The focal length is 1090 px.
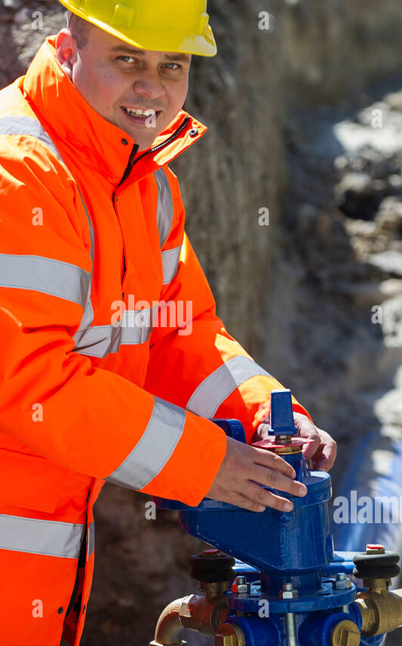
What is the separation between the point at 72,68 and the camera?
2352 millimetres

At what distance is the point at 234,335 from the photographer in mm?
4382

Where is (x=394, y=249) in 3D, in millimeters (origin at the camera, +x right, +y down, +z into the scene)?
(885, -339, 5047)

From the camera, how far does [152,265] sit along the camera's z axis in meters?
2.48

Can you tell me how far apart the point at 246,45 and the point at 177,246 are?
2.34m

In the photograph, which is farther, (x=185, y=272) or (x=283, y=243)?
(x=283, y=243)

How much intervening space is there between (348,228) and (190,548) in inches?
74.3

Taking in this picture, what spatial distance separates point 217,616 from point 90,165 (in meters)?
1.05

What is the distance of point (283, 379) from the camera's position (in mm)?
4606

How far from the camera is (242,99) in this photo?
466 centimetres

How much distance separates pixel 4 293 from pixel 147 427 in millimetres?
378

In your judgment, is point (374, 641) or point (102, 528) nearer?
point (374, 641)

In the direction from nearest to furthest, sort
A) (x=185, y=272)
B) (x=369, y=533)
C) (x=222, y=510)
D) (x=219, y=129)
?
(x=222, y=510) < (x=185, y=272) < (x=369, y=533) < (x=219, y=129)

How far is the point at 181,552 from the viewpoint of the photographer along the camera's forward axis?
3.98 m

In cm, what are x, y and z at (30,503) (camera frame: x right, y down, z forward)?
(-35, 37, 221)

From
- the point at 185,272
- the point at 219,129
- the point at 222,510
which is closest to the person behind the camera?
the point at 222,510

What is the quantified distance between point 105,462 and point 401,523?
183 cm

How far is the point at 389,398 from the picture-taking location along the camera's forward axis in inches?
178

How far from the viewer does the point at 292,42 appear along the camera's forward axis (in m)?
5.67

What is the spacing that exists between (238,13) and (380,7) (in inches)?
112

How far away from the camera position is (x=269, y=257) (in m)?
4.99

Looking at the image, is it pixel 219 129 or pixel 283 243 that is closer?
pixel 219 129

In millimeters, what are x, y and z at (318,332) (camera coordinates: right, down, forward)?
(517, 44, 4818)
